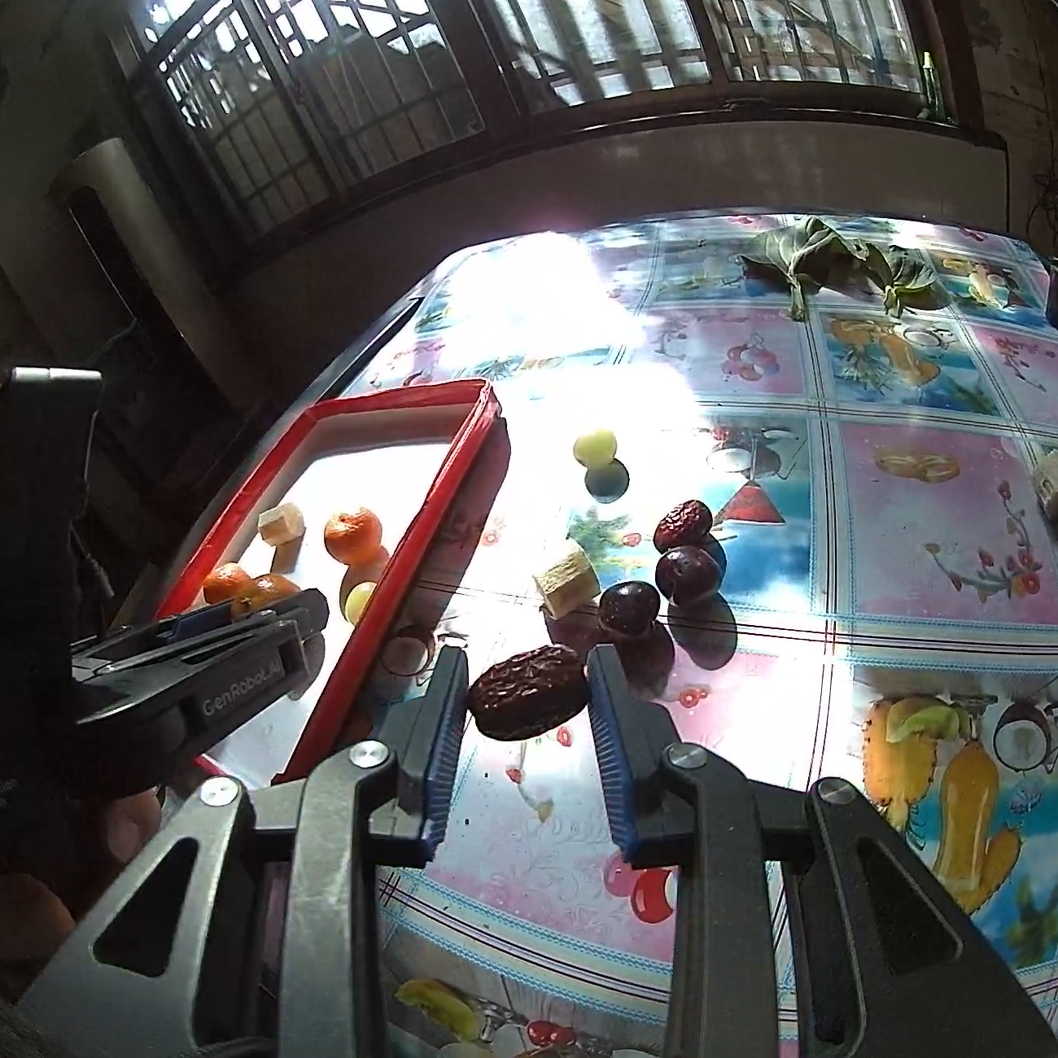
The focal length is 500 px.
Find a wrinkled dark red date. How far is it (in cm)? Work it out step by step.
Pixel: (531, 692)
Edge pixels: (511, 657), (546, 730)
Apparent span = √((546 − 511)² + (730 − 657)²) = 81 px
Actual span ≈ 1.9 cm
Depth = focal length × actual span ÷ apparent span = 500 × 1.9 ÷ 81 = 11.7 cm
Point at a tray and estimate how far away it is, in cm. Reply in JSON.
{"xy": [396, 453], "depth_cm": 36.1}
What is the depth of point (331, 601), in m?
0.280
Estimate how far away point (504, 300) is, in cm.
49.7
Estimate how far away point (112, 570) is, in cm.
134.2
